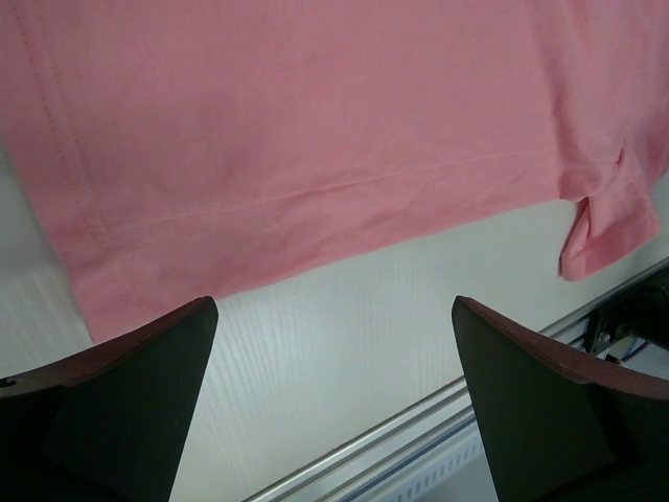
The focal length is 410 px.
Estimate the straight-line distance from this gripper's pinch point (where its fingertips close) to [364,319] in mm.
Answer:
124

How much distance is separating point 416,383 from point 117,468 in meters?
0.27

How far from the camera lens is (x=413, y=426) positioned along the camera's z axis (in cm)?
34.8

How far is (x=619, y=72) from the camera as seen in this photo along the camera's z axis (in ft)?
0.99

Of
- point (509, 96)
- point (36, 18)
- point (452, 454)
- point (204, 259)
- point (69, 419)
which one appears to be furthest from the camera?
point (452, 454)

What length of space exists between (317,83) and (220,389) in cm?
17.1

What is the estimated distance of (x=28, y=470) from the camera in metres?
0.06

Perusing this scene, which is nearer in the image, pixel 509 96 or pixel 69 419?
pixel 69 419

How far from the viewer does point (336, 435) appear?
30.2 cm

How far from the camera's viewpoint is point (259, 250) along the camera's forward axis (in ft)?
0.69

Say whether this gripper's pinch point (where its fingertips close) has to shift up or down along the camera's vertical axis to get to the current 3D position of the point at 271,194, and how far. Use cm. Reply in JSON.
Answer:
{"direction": "up", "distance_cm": 4.8}

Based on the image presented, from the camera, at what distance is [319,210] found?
21.9 centimetres

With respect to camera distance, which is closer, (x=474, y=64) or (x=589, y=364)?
(x=589, y=364)

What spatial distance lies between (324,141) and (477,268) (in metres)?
0.17

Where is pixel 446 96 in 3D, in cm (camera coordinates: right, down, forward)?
(6.3, -9.2, 23.4)

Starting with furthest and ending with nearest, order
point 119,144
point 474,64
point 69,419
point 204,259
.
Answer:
1. point 474,64
2. point 204,259
3. point 119,144
4. point 69,419

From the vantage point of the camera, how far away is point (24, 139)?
0.14m

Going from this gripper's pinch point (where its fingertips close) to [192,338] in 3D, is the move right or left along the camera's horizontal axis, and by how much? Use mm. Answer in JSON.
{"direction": "left", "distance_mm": 44}

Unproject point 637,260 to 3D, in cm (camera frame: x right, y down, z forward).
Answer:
(34.4, 0.4, 46.5)

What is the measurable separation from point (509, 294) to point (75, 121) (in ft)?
1.07

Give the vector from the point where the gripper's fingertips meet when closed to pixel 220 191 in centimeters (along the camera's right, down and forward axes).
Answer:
(-5.2, -4.7, 3.8)

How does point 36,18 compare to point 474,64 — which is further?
point 474,64

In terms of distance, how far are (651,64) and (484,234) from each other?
194mm

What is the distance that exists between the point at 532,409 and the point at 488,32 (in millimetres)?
218

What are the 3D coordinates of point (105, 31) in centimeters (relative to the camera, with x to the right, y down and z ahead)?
(-8.3, -8.0, 14.4)

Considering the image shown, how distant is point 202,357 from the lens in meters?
0.14

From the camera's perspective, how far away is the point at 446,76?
0.748ft
